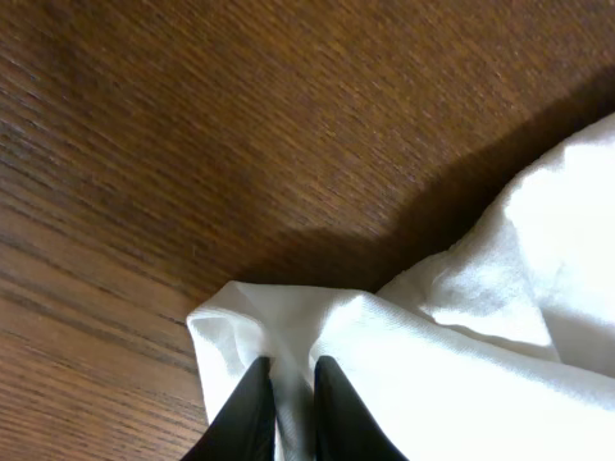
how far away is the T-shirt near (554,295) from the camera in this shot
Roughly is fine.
13 centimetres.
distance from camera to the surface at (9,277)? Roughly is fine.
9 centimetres.
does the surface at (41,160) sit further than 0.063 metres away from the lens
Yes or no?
Yes.
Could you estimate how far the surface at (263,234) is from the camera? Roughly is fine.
11 centimetres.
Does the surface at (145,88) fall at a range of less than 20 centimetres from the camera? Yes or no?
Yes.
